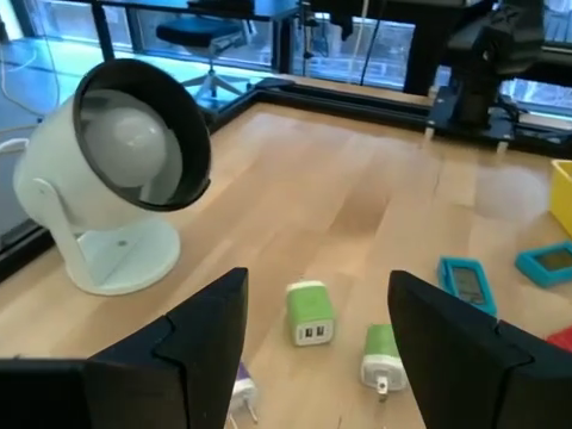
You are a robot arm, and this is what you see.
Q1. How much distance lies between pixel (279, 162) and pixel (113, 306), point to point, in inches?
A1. Best guess: 11.5 in.

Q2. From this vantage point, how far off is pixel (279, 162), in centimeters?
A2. Approximately 53.5 cm.

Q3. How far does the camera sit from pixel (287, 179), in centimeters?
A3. I'd say 50.0 cm.

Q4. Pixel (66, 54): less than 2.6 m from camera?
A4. No.

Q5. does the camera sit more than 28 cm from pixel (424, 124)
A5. Yes.

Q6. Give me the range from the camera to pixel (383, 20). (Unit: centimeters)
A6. Close to 98.4 cm.

